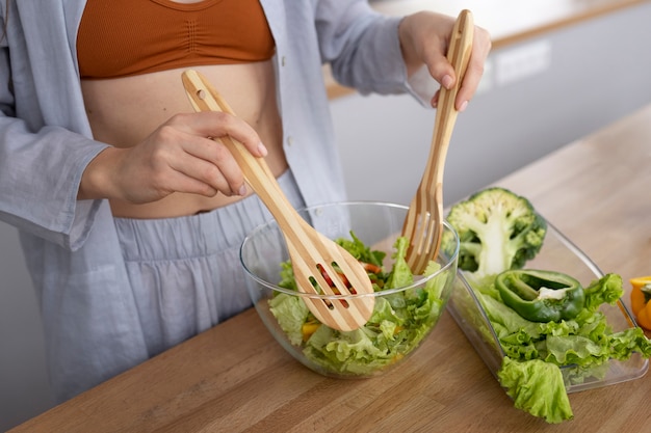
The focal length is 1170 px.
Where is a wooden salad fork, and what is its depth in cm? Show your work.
Position in the image: (432, 178)
Edge pixels: (415, 273), (465, 9)
Span in the image = sqrt((465 - 415)^2 + (273 - 9)^2) = 269 px
True span: about 27.9 cm
Distance = focal length * true span / span in the image = 1170 * 27.9 / 269 = 121.3 cm
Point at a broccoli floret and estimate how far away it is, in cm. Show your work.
Position in the image: (495, 232)
Edge pixels: (443, 238), (546, 225)
Span in the image = sqrt((546 - 443)^2 + (238 - 225)^2) = 104 px
True span: about 11.7 cm
Distance = focal length * true span / span in the image = 1170 * 11.7 / 104 = 131.6 cm
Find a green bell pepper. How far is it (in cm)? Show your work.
Position in the image: (541, 294)
Edge pixels: (495, 285), (583, 303)
Span in the image = sqrt((583 - 495)^2 + (303 - 285)^2) = 90 px
True span: about 9.1 cm
Distance = focal length * true span / span in the image = 1170 * 9.1 / 90 = 118.3 cm
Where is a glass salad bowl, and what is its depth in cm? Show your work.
Position in the image: (390, 305)
Edge pixels: (244, 270), (440, 314)
Span in the image = sqrt((440 - 244)^2 + (314 - 270)^2) = 201 px
True span: about 19.7 cm
Distance = focal length * true span / span in the image = 1170 * 19.7 / 201 = 114.7 cm
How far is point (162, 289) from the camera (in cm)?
136.9
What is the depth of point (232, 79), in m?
1.343
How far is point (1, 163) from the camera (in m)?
1.205
